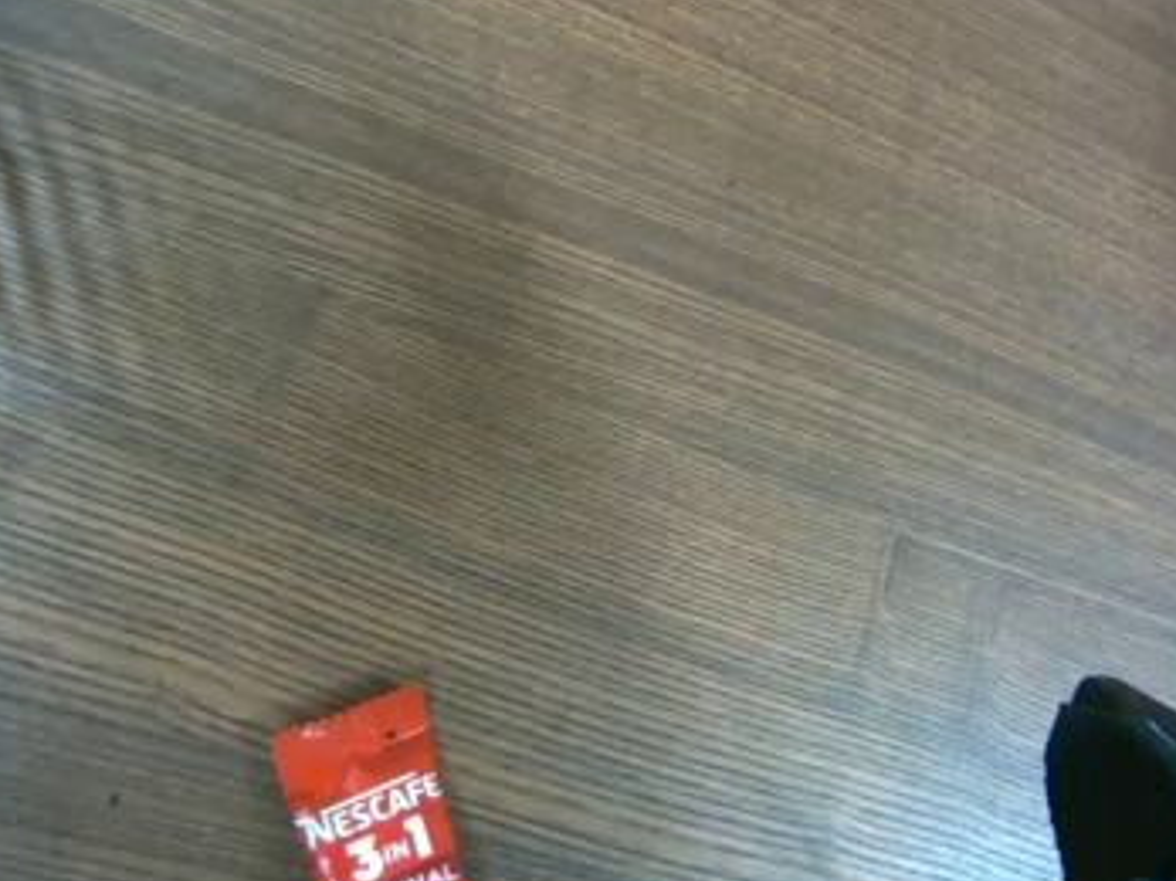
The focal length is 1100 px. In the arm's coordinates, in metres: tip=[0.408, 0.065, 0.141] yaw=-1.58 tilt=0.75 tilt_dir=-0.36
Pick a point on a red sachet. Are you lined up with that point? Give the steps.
Red sachet: pixel (357, 757)
Going straight down, the gripper lands at: (286, 665)
Offset right in the picture: about 0.015 m
Offset up in the picture: about -0.019 m
Picture right, in the arm's axes = (cos(yaw), sin(yaw)) = (cos(-1.58), sin(-1.58)) = (-0.009, -1.000)
Picture up, in the arm's axes = (-sin(yaw), cos(yaw)) = (1.000, -0.009)
Move = offset right * picture right + offset up * picture up = 0.015 * (-0.009, -1.000) + (-0.019) * (1.000, -0.009) = (-0.019, -0.015) m
New position = tip + move = (0.408, 0.065) + (-0.019, -0.015) = (0.389, 0.050) m
Length of the move = sqrt((-0.019)^2 + (-0.015)^2) = 0.024 m
Lined up (within 0.02 m)? 0.024 >= 0.02, so no
